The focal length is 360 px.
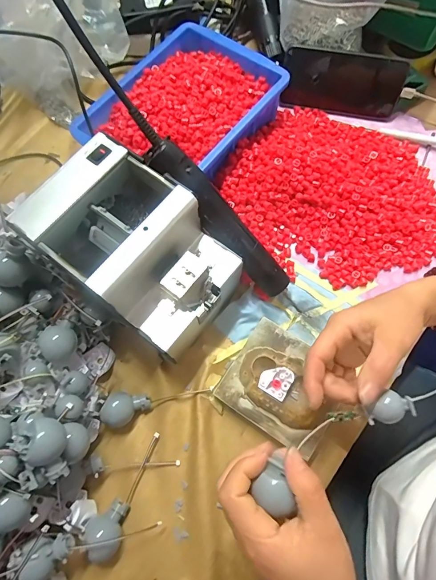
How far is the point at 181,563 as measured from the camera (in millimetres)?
349

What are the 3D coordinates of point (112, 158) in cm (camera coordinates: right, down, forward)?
(-10.1, -12.6, 34.2)

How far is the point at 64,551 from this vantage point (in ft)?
1.027

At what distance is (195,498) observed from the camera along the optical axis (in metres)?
0.370

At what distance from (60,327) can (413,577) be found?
395 mm

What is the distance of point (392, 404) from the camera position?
0.884 feet

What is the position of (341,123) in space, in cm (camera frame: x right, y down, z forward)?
(17.8, -24.1, 51.7)

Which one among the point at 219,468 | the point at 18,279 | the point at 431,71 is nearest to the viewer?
the point at 18,279

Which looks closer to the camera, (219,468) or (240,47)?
(219,468)

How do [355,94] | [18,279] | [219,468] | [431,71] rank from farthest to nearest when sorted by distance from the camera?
1. [355,94]
2. [431,71]
3. [219,468]
4. [18,279]

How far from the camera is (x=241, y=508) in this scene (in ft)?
0.751

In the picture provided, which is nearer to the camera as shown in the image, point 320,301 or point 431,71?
point 320,301

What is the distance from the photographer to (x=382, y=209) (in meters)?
0.447

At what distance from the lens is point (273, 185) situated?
0.454 m

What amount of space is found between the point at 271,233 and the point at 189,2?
40.3 centimetres

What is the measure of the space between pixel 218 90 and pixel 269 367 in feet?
1.182

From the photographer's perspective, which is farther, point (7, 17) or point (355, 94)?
point (355, 94)

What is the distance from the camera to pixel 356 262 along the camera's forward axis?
43.8 centimetres

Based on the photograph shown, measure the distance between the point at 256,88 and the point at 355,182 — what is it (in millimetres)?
189

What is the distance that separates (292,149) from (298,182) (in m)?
0.048

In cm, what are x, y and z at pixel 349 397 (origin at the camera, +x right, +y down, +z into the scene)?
(10.5, 8.6, 28.4)

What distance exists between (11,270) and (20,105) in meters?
0.388

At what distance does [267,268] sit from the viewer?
15.51 inches
